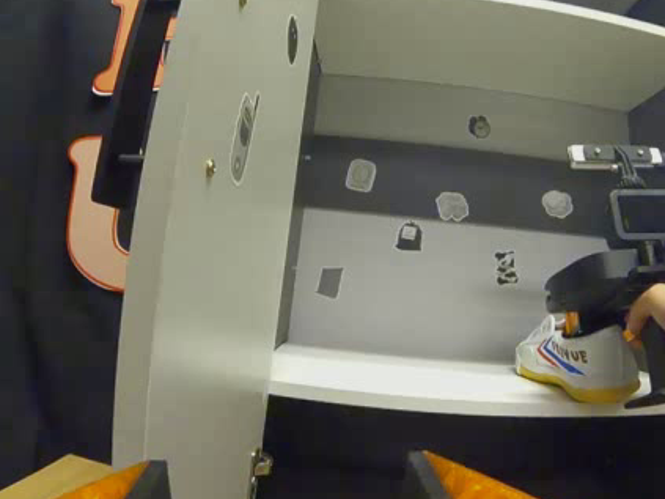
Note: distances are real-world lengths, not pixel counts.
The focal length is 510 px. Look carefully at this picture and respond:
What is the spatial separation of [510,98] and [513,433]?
578mm

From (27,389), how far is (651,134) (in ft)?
4.184

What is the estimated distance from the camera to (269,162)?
1.102 feet

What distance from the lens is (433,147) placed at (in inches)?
28.07

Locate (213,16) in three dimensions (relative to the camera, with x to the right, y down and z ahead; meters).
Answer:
(-0.049, -0.113, 0.189)

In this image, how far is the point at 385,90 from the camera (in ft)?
2.375

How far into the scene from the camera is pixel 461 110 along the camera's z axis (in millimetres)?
716

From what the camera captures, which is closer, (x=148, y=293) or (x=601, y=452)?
(x=148, y=293)

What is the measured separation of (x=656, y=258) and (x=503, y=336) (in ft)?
1.159

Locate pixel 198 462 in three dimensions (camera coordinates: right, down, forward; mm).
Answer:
(-68, 128, 237)

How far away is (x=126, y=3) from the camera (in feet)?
2.979

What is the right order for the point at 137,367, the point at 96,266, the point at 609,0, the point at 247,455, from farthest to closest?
1. the point at 96,266
2. the point at 609,0
3. the point at 247,455
4. the point at 137,367

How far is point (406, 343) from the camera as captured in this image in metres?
0.687

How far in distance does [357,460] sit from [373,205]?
1.407 feet

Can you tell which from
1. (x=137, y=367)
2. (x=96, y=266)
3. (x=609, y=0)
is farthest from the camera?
(x=96, y=266)

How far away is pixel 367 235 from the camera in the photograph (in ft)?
2.309

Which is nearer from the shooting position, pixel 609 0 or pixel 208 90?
pixel 208 90

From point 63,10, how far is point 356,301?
38.36 inches

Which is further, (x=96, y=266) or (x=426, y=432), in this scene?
(x=96, y=266)

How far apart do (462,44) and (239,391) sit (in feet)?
1.783

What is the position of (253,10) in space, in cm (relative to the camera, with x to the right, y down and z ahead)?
(-4.1, -15.0, 24.8)

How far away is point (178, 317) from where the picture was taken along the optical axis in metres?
0.194

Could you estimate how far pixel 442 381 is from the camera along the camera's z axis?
1.697ft
